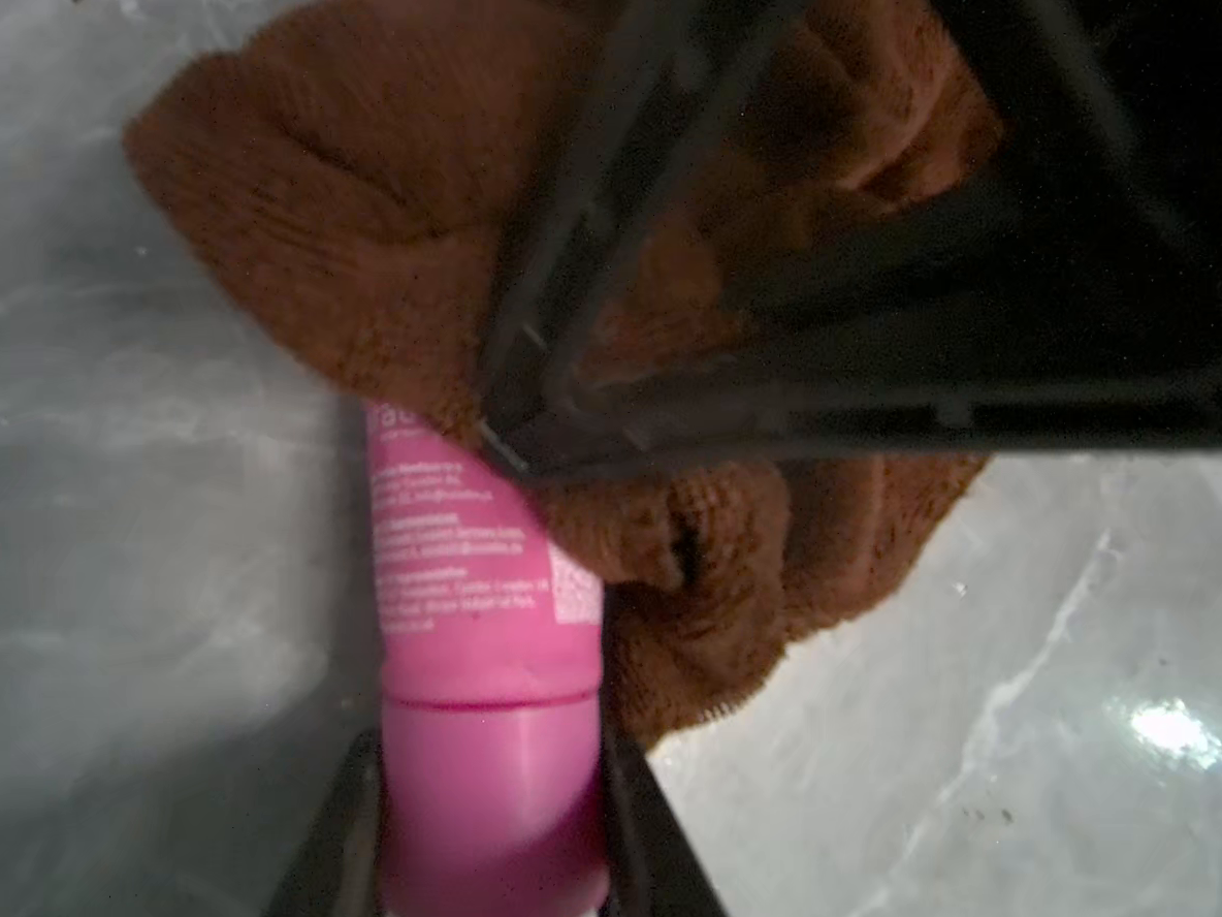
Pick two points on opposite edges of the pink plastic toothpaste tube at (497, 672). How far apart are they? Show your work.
Real size ~ 2.8 cm
Edge pixels: (382, 676), (600, 670)
Size in pixels = sqrt((600 - 382)**2 + (676 - 670)**2) = 218 px
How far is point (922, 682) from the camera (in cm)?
12.2
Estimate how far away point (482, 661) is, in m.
0.084
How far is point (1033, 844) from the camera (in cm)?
12.0
